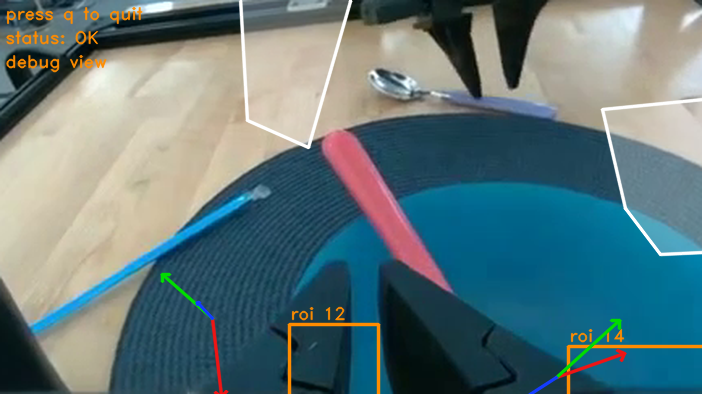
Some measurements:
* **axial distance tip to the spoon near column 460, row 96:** 356mm
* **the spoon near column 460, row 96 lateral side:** Right
